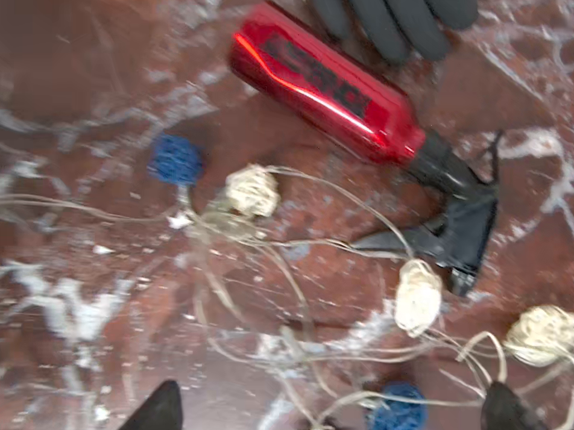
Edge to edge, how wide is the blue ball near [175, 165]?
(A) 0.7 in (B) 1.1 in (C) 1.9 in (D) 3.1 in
B
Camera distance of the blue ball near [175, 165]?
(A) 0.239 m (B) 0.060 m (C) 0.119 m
A
